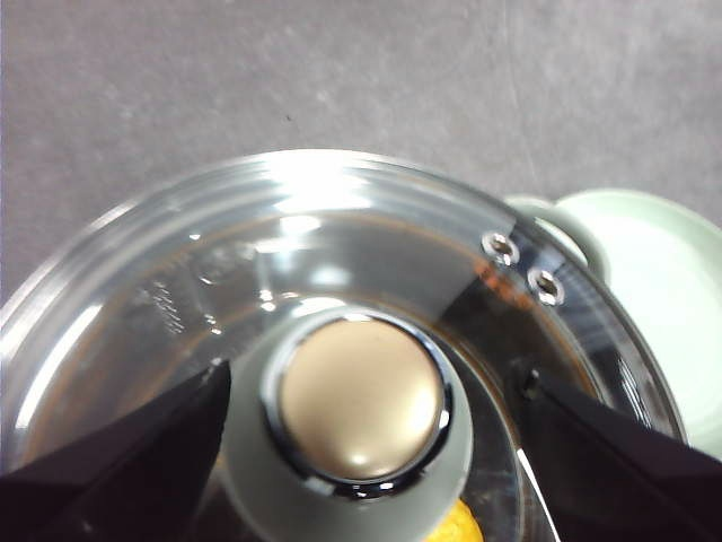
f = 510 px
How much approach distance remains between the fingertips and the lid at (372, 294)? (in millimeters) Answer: 109 mm
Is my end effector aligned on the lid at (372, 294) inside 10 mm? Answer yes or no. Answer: no
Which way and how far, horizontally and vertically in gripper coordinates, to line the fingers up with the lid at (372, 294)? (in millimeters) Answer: right: 2 mm, down: 23 mm
